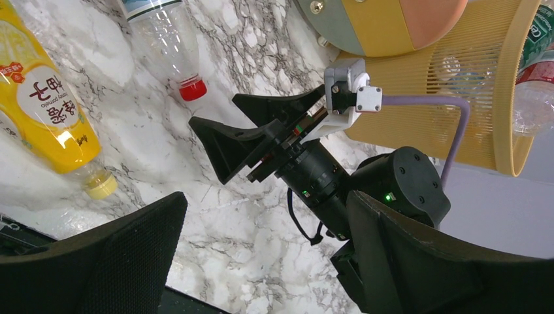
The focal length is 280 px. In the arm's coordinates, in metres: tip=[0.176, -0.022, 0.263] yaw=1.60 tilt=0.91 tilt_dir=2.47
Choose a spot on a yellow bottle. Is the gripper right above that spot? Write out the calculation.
Yellow bottle: at (43, 119)
Where the gripper would land: (132, 139)
Offset right in the picture ≈ -0.082 m
Offset up in the picture ≈ 0.031 m
Picture right, in the arm's axes = (cos(yaw), sin(yaw)) = (cos(1.60), sin(1.60)) = (-0.029, 1.000)
Picture up, in the arm's axes = (-sin(yaw), cos(yaw)) = (-1.000, -0.029)
Move = offset right × picture right + offset up × picture up = -0.082 × (-0.029, 1.000) + 0.031 × (-1.000, -0.029) = (-0.029, -0.083) m
Goal = tip + move = (0.176, -0.022) + (-0.029, -0.083) = (0.147, -0.105) m
Length of the move = √((-0.029)² + (-0.083)²) = 0.088 m
Lined up (within 0.02 m)? 0.088 ≥ 0.02, so no
